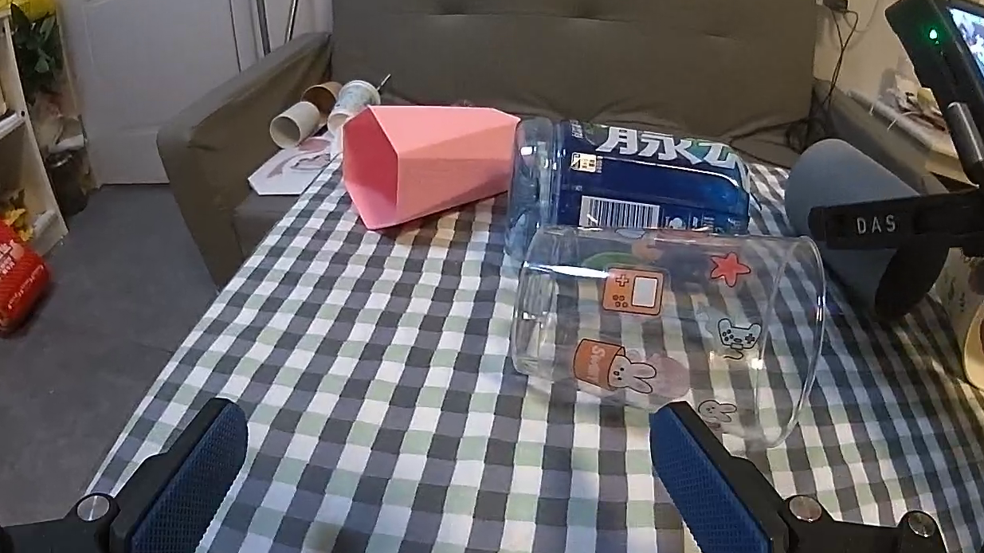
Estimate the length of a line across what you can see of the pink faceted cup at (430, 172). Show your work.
Physical size: about 5.8 cm
Endpoints: (430, 106), (430, 215)
Size in the image = 215 - 106 = 109 px
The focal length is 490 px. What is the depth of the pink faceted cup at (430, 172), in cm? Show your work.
Distance = focal length * physical size / size in the image = 490 * 5.8 / 109 = 26.1 cm
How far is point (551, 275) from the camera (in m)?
0.15
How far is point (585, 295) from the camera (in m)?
0.14
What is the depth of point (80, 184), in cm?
148.3
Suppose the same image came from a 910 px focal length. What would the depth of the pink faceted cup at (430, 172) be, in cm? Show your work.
Distance = focal length * physical size / size in the image = 910 * 5.8 / 109 = 48.4 cm
